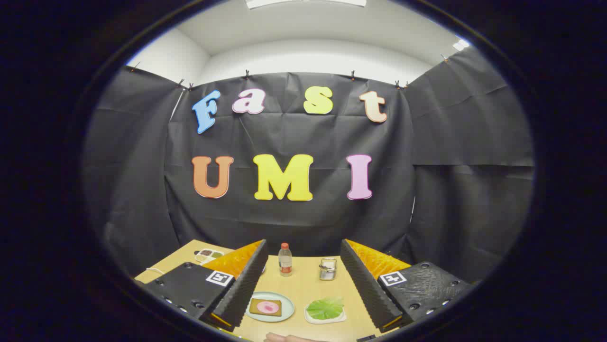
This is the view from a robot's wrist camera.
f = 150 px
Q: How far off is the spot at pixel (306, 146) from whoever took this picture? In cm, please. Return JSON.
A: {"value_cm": 91.2}
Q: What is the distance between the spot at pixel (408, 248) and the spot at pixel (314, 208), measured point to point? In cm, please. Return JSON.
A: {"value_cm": 77.2}
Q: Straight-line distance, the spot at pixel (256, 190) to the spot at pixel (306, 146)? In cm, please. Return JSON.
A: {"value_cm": 43.5}
